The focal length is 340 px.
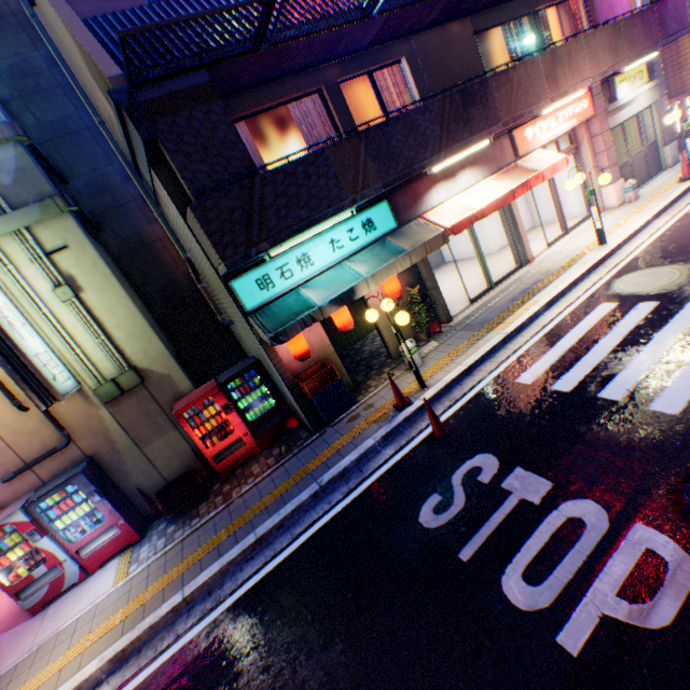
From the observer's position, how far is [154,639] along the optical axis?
5.39m

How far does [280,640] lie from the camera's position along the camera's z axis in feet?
14.6

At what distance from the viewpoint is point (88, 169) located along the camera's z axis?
31.4ft

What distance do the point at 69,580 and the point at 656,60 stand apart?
23.9 metres

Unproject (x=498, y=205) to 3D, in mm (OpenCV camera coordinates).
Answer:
(4150, -3772, 9320)

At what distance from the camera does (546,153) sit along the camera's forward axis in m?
10.5

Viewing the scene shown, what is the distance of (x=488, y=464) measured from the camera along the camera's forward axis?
17.7ft

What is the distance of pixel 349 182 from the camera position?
7059mm

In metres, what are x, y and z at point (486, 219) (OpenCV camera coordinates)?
(5.95, -5.27, 14.48)

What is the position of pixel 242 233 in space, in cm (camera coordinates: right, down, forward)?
(-187, -202, 626)

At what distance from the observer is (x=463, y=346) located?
8.73 meters

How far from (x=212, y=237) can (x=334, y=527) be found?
5372mm

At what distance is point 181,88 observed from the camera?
577 centimetres

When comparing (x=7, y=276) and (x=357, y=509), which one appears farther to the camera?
(x=7, y=276)

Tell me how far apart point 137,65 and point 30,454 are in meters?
8.01

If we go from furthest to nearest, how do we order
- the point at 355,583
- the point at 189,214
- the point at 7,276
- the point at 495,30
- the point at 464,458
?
1. the point at 495,30
2. the point at 7,276
3. the point at 189,214
4. the point at 464,458
5. the point at 355,583

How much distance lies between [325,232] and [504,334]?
490 cm

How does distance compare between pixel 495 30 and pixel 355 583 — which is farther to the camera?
pixel 495 30

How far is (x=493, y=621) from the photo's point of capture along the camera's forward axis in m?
3.58

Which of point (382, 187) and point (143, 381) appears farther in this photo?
point (143, 381)

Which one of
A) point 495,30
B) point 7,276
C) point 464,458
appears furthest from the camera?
point 495,30

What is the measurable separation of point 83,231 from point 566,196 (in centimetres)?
1634

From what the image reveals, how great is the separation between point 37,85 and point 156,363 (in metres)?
7.98
